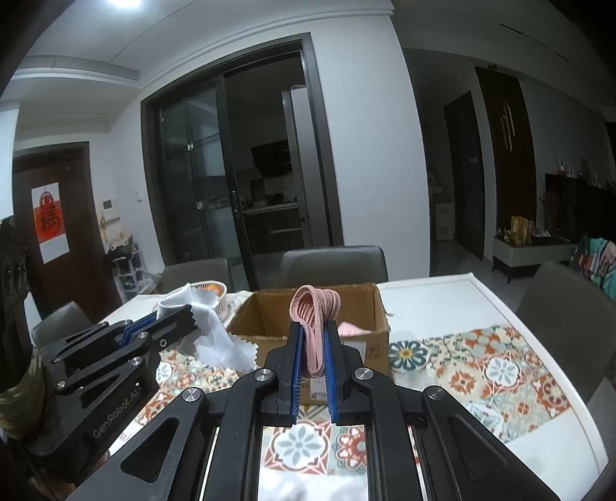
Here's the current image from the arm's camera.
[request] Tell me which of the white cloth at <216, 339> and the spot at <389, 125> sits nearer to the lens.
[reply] the white cloth at <216, 339>
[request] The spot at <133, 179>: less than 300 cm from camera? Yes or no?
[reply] yes
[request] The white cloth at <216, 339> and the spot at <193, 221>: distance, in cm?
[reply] 195.2 cm
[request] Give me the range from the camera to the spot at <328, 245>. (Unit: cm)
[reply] 170.2 cm
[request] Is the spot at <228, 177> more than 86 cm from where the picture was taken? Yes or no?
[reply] yes
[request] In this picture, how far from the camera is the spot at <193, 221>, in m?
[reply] 1.806 m
